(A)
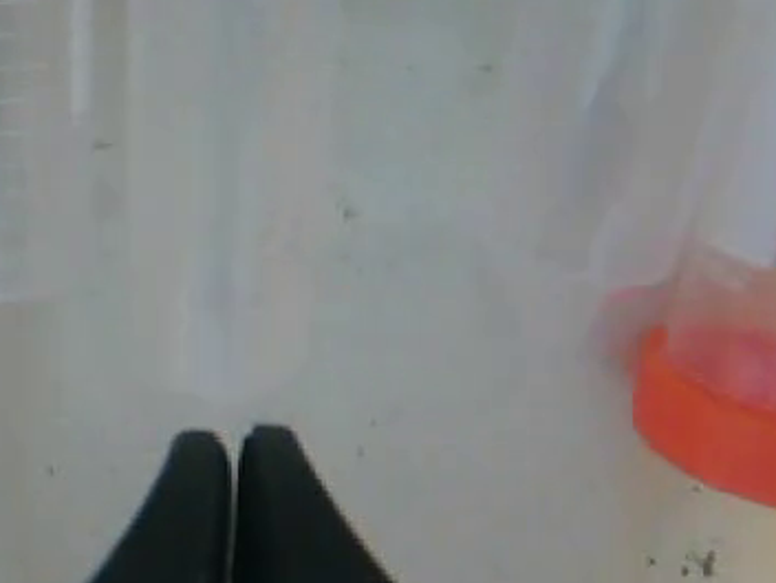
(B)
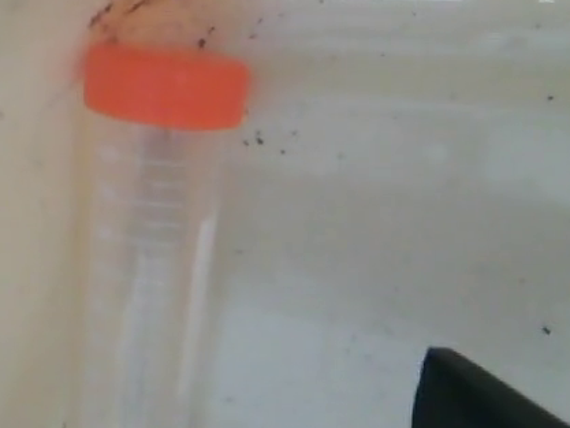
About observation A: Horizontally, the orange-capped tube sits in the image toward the right.
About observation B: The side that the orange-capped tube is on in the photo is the left.
